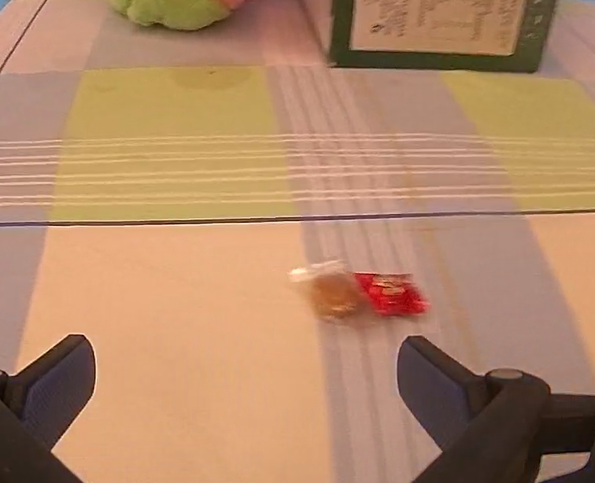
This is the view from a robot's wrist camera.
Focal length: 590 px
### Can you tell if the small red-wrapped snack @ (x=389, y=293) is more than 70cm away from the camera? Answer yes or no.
no

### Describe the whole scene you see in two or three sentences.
A cloth with large peach, grey-lilac and yellow-green checks fills most of the view, and two small wrapped items, one clear with a brownish content and one red, lie side by side on it. Behind them are part of a dark green box with a pale printed panel and part of a bright green, soft-looking object. My two dark gripper fingers reach in from the lower left and lower right.

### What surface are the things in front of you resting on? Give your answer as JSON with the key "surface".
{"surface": "checked cloth"}

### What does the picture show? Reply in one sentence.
Two small wrapped items, one in clear wrapping and one in red, lie on a checked cloth between the dark gripper fingers, with a green box and a soft-looking green object at the far edge.

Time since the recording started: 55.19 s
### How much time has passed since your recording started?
55.19 s

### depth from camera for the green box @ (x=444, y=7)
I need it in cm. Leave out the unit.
44.1

